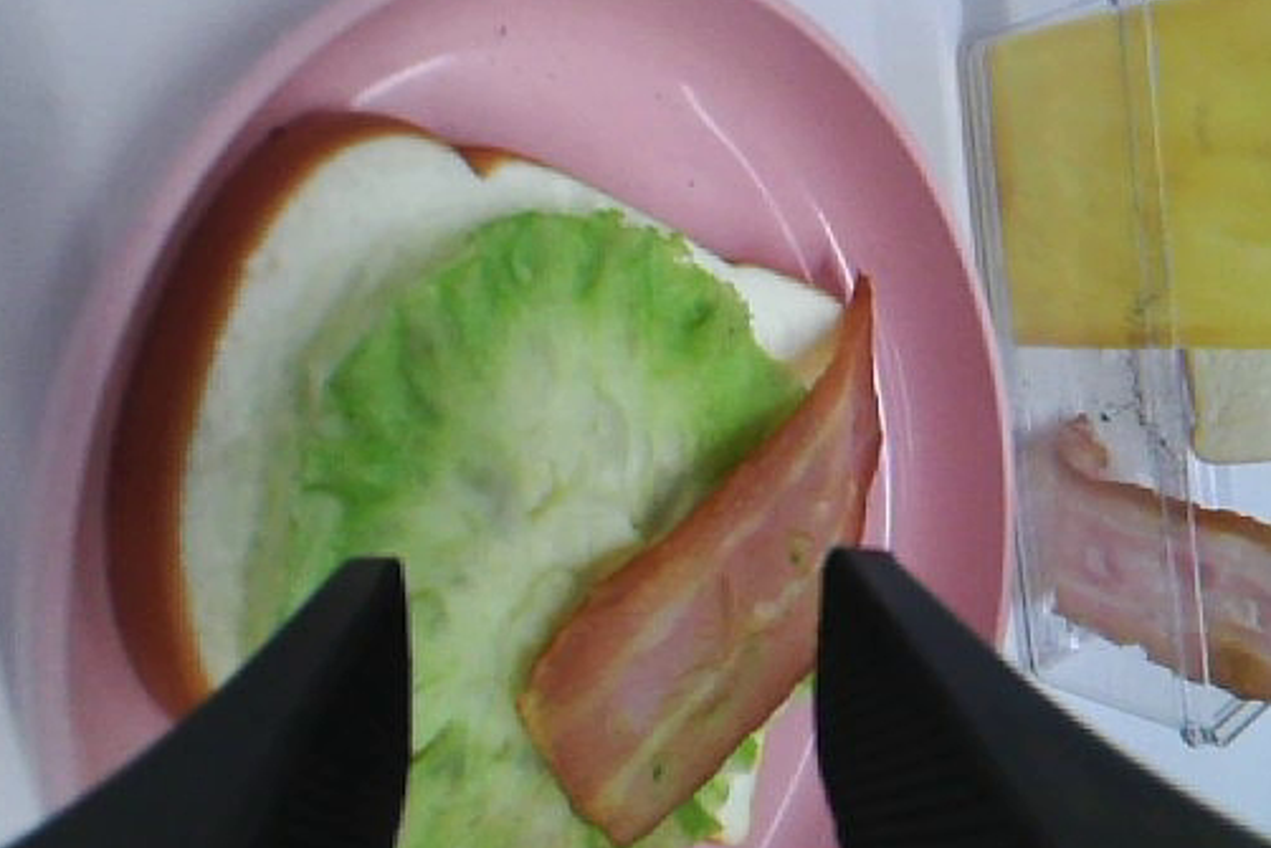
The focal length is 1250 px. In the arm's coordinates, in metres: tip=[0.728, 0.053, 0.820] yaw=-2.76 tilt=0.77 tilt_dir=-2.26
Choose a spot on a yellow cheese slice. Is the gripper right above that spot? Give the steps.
Yellow cheese slice: at (1173, 165)
Where the gripper would land: (290, 537)
Gap right in the picture ≈ 0.210 m
Gap up in the picture ≈ 0.065 m
Picture right, in the arm's axes = (cos(yaw), sin(yaw)) = (cos(-2.76), sin(-2.76)) = (-0.928, -0.372)
Picture up, in the arm's axes = (-sin(yaw), cos(yaw)) = (0.372, -0.928)
Move = gap right * picture right + gap up * picture up = 0.210 * (-0.928, -0.372) + 0.065 * (0.372, -0.928) = (-0.171, -0.138) m
Target = tip + move = (0.728, 0.053) + (-0.171, -0.138) = (0.557, -0.085) m
Length of the move = sqrt((-0.171)^2 + (-0.138)^2) = 0.220 m
Lined up (within 0.02 m)? 0.220 >= 0.02, so no
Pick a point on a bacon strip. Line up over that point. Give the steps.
Bacon strip: at (689, 641)
Where the gripper would land: (290, 537)
Gap right in the picture ≈ 0.072 m
Gap up in the picture ≈ -0.026 m
Picture right, in the arm's axes = (cos(yaw), sin(yaw)) = (cos(-2.76), sin(-2.76)) = (-0.928, -0.372)
Picture up, in the arm's axes = (-sin(yaw), cos(yaw)) = (0.372, -0.928)
Move = gap right * picture right + gap up * picture up = 0.072 * (-0.928, -0.372) + (-0.026) * (0.372, -0.928) = (-0.076, -0.003) m
Target = tip + move = (0.728, 0.053) + (-0.076, -0.003) = (0.652, 0.050) m
Length of the move = sqrt((-0.076)^2 + (-0.003)^2) = 0.076 m
Lined up already (within 0.02 m)? 0.076 >= 0.02, so no
